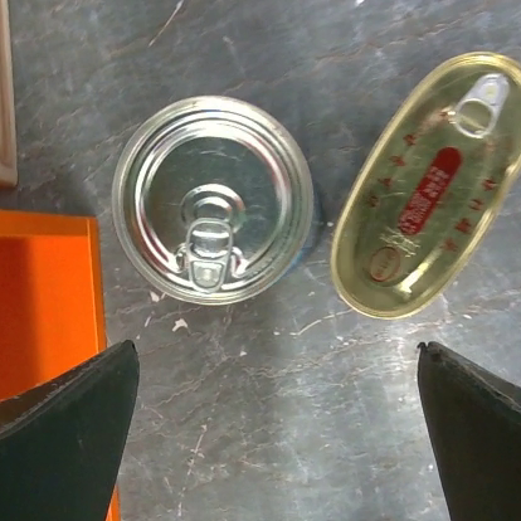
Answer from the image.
hand lateral shift for the oval tin near x=434, y=181	right: 83mm
hand lateral shift for the can near x=213, y=198	left: 27mm
remaining stroke from the gripper tips to the oval tin near x=434, y=181	132mm
the can near x=213, y=198 camera range	208mm
